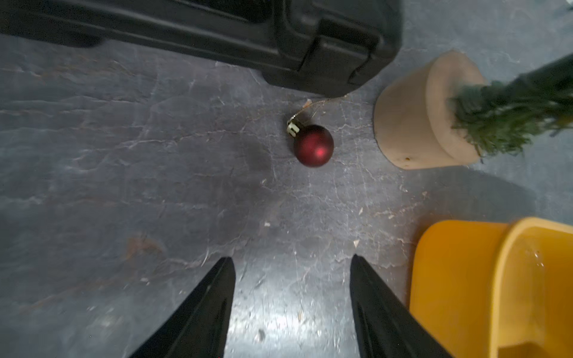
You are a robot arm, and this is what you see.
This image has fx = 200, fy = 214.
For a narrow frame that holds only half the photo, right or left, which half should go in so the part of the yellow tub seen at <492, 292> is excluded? left
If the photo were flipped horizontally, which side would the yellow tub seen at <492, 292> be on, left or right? left
